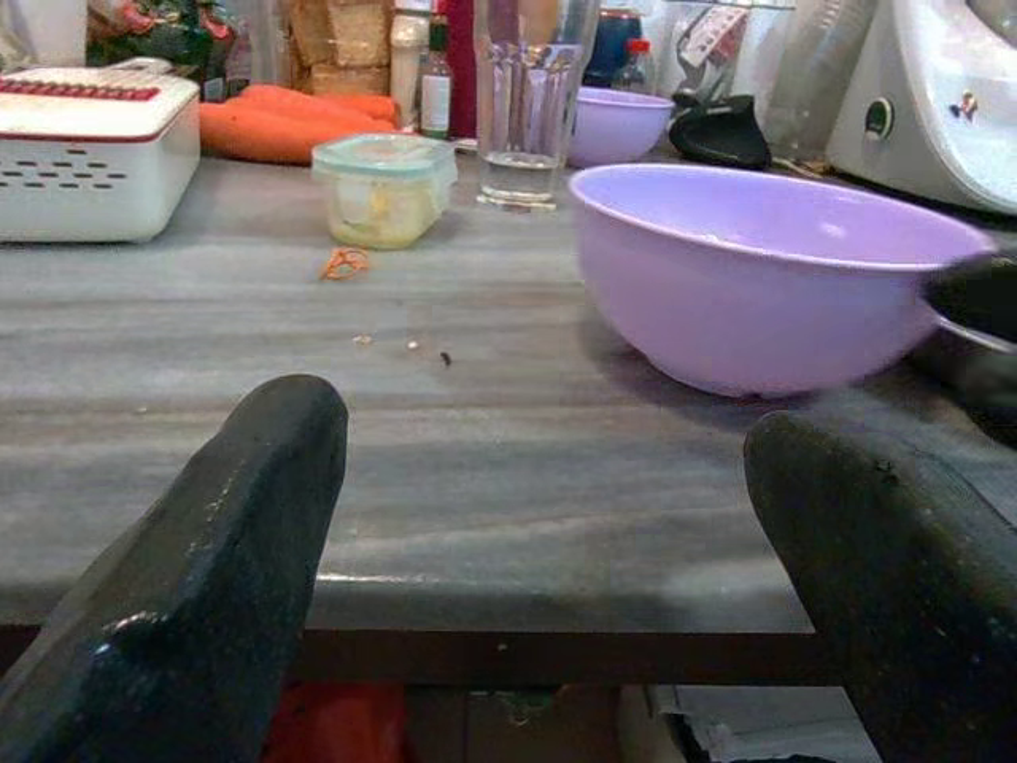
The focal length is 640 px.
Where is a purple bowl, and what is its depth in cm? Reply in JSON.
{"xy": [765, 269], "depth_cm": 17.6}
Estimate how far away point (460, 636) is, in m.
0.153
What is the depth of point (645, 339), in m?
0.224
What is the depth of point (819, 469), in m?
0.085
